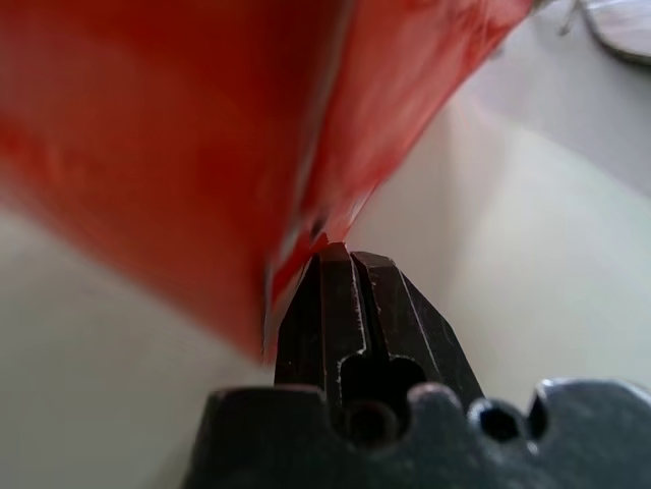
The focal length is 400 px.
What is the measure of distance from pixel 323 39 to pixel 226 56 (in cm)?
2.7

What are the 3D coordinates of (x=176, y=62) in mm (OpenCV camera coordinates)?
(-39, -49, 108)

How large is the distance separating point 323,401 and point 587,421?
0.109 feet

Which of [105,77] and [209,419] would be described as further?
[105,77]

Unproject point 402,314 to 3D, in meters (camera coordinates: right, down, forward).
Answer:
(0.014, 0.012, 0.069)

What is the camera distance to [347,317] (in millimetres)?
67

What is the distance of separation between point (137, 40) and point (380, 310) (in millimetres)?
93

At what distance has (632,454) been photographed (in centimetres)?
4.6

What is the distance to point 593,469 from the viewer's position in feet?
0.15

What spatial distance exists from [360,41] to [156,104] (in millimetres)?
61

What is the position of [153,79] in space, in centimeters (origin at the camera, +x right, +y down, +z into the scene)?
(-4.7, -4.6, 11.1)

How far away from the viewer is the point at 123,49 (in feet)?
0.34

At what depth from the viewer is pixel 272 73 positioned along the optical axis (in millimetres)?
105

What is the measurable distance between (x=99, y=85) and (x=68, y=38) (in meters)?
0.01

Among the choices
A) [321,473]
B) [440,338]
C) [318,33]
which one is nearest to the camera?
[321,473]

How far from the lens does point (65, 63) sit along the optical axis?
11.0 cm

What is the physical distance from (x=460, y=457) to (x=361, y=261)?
4.6 cm

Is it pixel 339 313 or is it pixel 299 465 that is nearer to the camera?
pixel 299 465

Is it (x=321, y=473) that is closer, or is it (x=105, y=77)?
(x=321, y=473)

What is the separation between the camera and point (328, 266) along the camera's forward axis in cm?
8.3

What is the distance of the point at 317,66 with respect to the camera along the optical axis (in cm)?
10.0

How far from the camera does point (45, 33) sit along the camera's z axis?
0.11m

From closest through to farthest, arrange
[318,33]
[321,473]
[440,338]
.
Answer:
[321,473] < [440,338] < [318,33]
